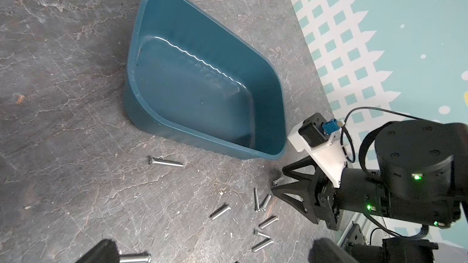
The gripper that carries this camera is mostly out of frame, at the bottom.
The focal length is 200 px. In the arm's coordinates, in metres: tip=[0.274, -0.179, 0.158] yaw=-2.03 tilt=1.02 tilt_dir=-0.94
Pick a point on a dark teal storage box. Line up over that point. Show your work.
Dark teal storage box: pixel (204, 87)
Going straight down, the gripper lands at: (125, 239)
Error right in the picture ≈ 0.085 m
Error up in the picture ≈ 0.197 m
Picture right, in the arm's axes = (cos(yaw), sin(yaw)) = (cos(-2.03), sin(-2.03)) = (-0.443, -0.896)
Picture up, in the arm's axes = (-sin(yaw), cos(yaw)) = (0.896, -0.443)
Move = error right · picture right + error up · picture up = 0.085 · (-0.443, -0.896) + 0.197 · (0.896, -0.443) = (0.139, -0.163) m
Goal = tip + move = (0.274, -0.179) + (0.139, -0.163) = (0.413, -0.342) m
Distance to move = √(0.139² + (-0.163)²) = 0.214 m
Lined up before moving (within 0.02 m)? 0.214 ≥ 0.02, so no
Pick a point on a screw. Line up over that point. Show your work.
Screw: pixel (153, 160)
Going straight down, the gripper lands at: (125, 239)
Error right in the picture ≈ 0.017 m
Error up in the picture ≈ 0.076 m
Picture right, in the arm's axes = (cos(yaw), sin(yaw)) = (cos(-2.03), sin(-2.03)) = (-0.443, -0.896)
Picture up, in the arm's axes = (-sin(yaw), cos(yaw)) = (0.896, -0.443)
Move = error right · picture right + error up · picture up = 0.017 · (-0.443, -0.896) + 0.076 · (0.896, -0.443) = (0.061, -0.049) m
Goal = tip + move = (0.274, -0.179) + (0.061, -0.049) = (0.335, -0.228) m
Distance to move = √(0.061² + (-0.049)²) = 0.078 m
Lined up before moving (within 0.02 m)? 0.078 ≥ 0.02, so no
